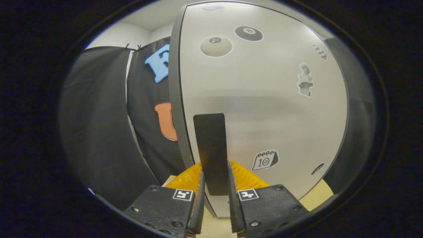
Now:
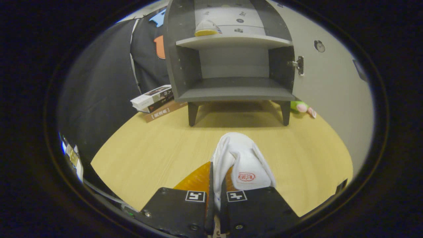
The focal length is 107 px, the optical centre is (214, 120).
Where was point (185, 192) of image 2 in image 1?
on the gripper
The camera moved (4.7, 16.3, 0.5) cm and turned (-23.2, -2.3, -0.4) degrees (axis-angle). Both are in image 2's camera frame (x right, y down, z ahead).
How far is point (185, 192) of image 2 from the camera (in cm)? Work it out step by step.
In image 1: it moves with the camera, so can't triangulate
Estimated depth ≈ 6.3 cm
